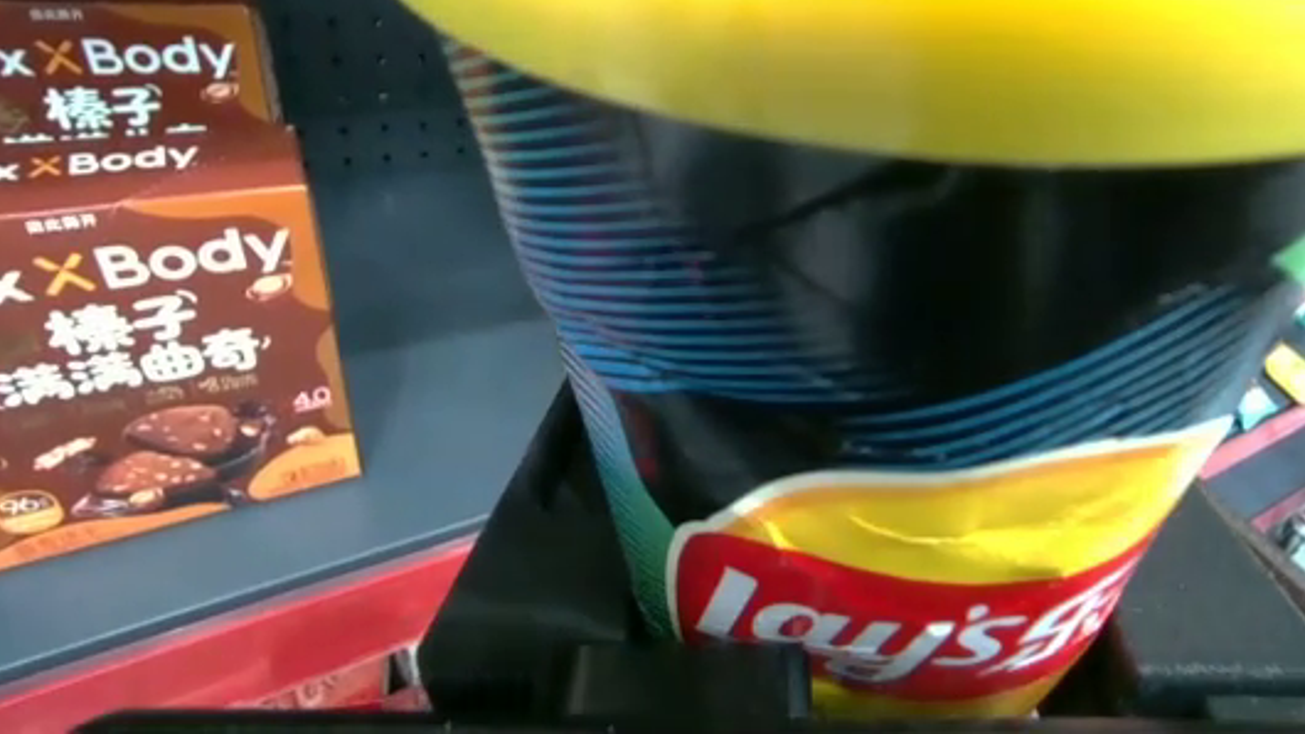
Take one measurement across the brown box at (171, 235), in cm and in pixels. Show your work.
True size ≈ 21.5 cm
Opposite edges: (171, 3), (171, 523)
Size in pixels = 523 - 3 = 520 px
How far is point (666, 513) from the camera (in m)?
0.07
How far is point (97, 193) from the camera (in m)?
0.25
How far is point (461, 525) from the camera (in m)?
0.37
